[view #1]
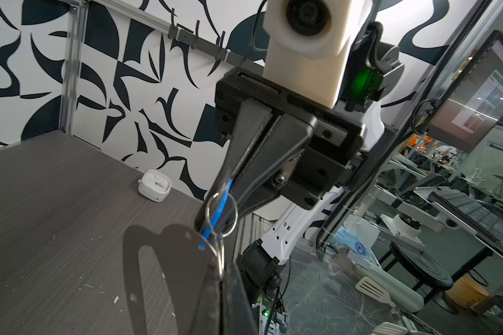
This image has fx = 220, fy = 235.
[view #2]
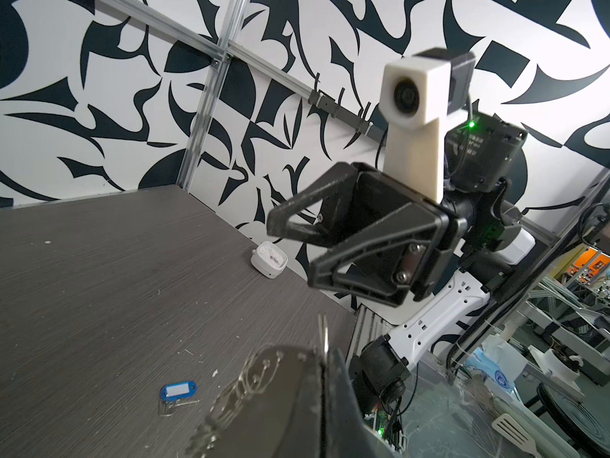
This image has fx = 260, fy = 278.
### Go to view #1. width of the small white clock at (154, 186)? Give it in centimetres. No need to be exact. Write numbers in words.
nine centimetres

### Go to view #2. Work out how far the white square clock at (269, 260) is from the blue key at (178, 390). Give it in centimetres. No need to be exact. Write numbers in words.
thirty-six centimetres

